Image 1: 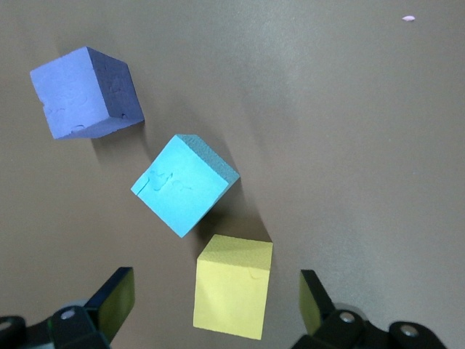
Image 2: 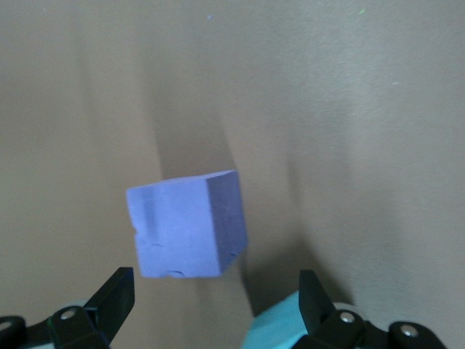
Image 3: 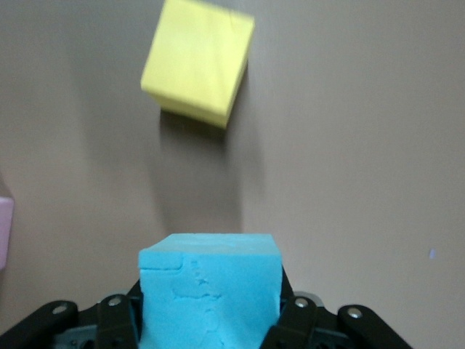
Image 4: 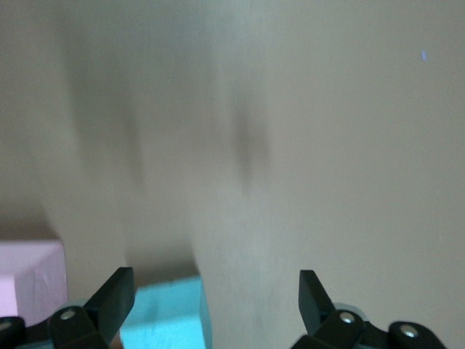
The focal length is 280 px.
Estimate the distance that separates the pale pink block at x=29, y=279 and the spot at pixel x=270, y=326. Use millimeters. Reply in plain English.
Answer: Approximately 217mm.
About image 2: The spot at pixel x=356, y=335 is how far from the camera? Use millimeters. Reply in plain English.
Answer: About 94mm.
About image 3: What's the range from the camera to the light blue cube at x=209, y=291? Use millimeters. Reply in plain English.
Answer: Maybe 114mm.
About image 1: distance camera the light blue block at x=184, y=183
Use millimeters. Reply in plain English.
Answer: 225mm, roughly.
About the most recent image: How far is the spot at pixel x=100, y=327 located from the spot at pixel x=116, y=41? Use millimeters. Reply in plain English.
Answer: I'd say 215mm.
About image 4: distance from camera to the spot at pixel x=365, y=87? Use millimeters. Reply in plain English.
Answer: About 253mm from the camera.
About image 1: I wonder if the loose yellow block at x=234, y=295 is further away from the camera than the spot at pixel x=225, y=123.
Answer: No
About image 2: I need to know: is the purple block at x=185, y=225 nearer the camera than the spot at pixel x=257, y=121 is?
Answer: Yes
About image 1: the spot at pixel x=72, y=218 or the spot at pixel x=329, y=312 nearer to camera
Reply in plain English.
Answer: That would be the spot at pixel x=329, y=312.
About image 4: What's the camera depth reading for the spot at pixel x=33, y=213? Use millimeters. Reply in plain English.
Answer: 249mm, roughly.
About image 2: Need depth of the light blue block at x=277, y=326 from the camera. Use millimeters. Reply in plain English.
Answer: Close to 186mm.
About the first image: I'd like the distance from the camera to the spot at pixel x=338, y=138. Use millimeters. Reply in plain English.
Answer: The camera is 254mm from the spot at pixel x=338, y=138.
